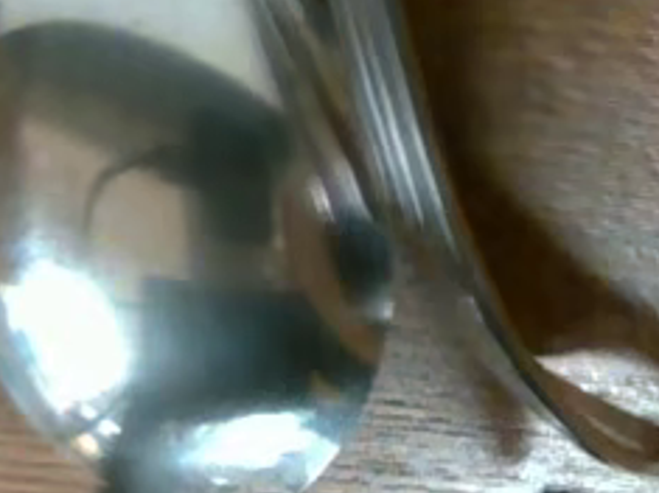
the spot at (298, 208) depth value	9 centimetres
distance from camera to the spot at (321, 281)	9 centimetres
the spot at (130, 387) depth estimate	9 centimetres
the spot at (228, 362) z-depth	9 centimetres
